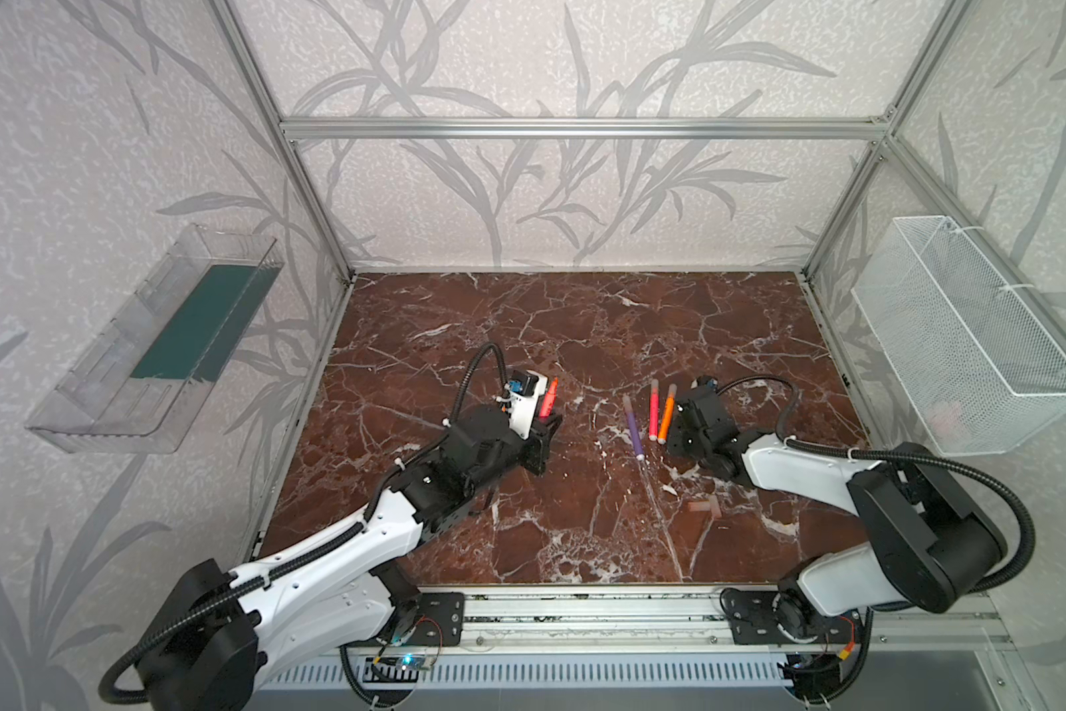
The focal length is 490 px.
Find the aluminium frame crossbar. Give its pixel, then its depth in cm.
(515, 128), 97.5 cm
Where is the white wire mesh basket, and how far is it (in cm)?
(977, 366), 64.2 cm
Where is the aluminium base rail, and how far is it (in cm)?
(539, 619), 76.6 cm
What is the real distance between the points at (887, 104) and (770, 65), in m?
0.260
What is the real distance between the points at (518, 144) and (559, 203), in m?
0.172
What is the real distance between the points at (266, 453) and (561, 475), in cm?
57.8
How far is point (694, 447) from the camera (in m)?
0.789
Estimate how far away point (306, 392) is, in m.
1.069
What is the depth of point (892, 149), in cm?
97.3
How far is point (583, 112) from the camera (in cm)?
97.0
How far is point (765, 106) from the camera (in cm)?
96.2
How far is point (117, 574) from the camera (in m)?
0.638
